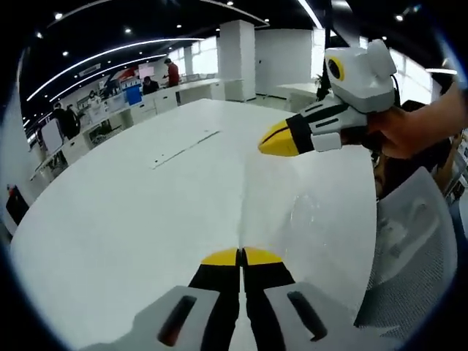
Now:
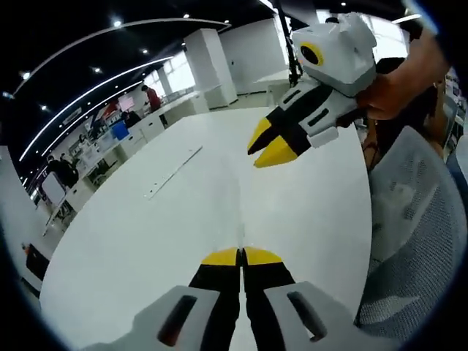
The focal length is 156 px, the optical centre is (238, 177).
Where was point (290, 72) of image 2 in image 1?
[319, 88]
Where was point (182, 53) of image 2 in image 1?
[214, 38]
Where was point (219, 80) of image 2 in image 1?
[243, 74]
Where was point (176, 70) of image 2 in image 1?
[203, 53]
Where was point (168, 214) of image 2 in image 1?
[168, 190]
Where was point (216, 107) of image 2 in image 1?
[233, 99]
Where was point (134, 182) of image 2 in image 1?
[137, 149]
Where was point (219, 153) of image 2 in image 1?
[234, 142]
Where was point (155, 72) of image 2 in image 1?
[182, 50]
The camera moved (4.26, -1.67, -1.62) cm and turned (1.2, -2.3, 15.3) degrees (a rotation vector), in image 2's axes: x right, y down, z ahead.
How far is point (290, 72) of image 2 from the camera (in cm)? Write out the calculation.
Match in image 1: (319, 88)
Lens distortion: too large to triangulate
Estimated depth ≈ 78.9 cm
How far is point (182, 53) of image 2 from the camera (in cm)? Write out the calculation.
Match in image 1: (214, 38)
Lens distortion: too large to triangulate
Estimated depth ≈ 386.3 cm
